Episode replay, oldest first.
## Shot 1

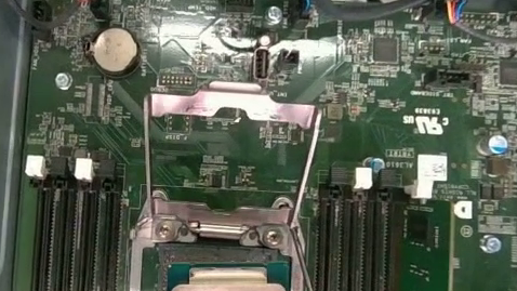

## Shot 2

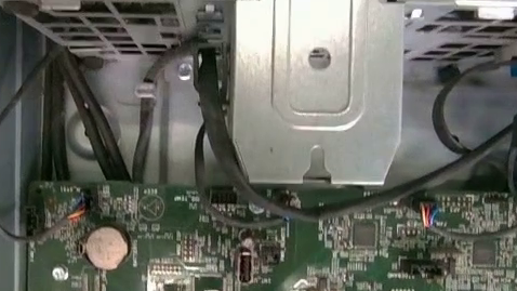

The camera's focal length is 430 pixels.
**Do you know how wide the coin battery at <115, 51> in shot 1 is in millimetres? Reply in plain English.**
Something like 22 millimetres.

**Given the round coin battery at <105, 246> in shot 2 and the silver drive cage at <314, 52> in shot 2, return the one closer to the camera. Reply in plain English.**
The silver drive cage sits closer.

